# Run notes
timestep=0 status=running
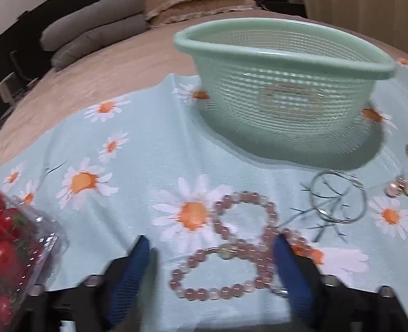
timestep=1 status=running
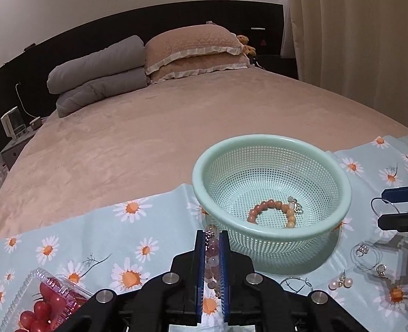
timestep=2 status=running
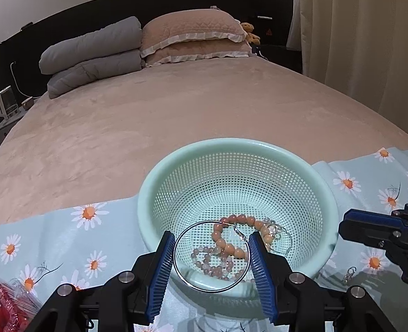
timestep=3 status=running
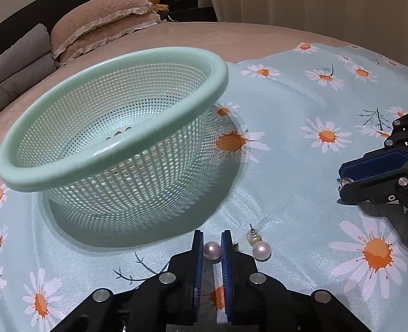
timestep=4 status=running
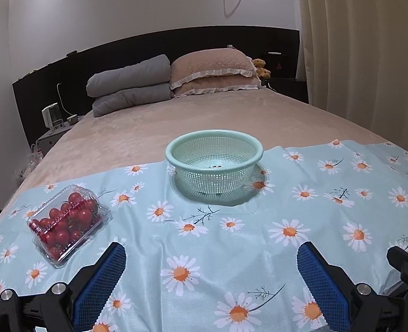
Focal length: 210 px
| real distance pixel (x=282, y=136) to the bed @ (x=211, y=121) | 31.4 centimeters |
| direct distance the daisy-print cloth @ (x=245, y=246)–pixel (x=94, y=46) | 208.6 centimeters |
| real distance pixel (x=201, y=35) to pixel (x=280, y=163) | 167.9 centimeters |
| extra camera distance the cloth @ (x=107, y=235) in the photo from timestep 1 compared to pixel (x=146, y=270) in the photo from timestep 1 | 5.1 centimeters |
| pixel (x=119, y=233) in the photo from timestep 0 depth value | 12.6 centimeters |
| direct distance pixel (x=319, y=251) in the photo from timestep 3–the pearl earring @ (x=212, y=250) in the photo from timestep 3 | 6.8 centimeters |
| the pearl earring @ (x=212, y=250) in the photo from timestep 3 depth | 12.1 centimeters |
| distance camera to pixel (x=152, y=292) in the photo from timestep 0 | 9.6 centimeters |
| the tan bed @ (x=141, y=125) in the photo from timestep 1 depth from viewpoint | 64.2 centimeters |
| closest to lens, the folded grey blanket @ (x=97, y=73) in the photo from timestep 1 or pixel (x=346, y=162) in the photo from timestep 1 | Pixel (x=346, y=162) in the photo from timestep 1 |
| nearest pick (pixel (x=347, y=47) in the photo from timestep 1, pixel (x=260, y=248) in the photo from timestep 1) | Pixel (x=260, y=248) in the photo from timestep 1 |
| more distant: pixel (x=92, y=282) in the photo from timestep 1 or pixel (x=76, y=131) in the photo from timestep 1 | Pixel (x=76, y=131) in the photo from timestep 1 |
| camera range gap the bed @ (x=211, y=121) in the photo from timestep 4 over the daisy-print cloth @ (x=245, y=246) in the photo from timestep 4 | 55.9 centimeters |
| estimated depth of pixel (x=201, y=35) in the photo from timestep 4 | 168.5 centimeters |
